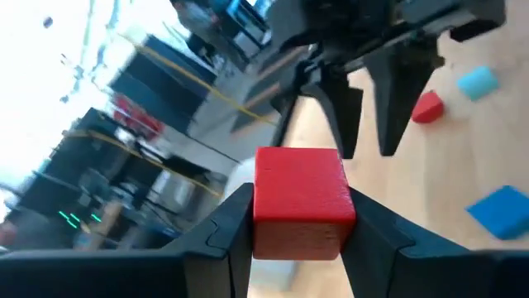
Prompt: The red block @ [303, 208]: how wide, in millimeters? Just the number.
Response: 31

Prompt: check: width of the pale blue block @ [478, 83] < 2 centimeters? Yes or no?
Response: No.

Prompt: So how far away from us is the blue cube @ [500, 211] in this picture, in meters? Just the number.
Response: 0.217

